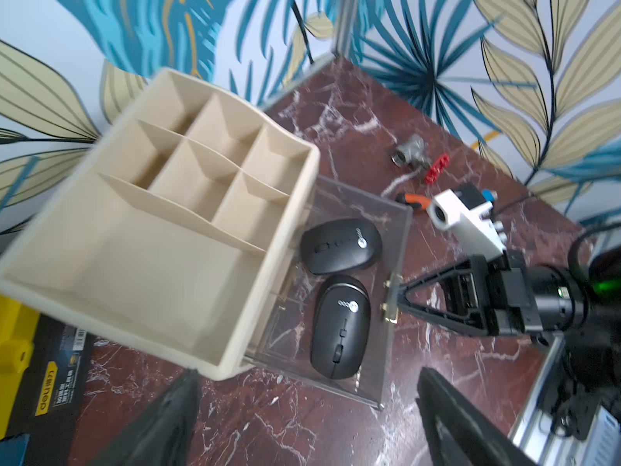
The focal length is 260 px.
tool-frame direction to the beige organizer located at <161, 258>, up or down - down
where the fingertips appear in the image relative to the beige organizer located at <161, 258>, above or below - below
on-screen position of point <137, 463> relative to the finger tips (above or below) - below
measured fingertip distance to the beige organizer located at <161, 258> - 189 millimeters
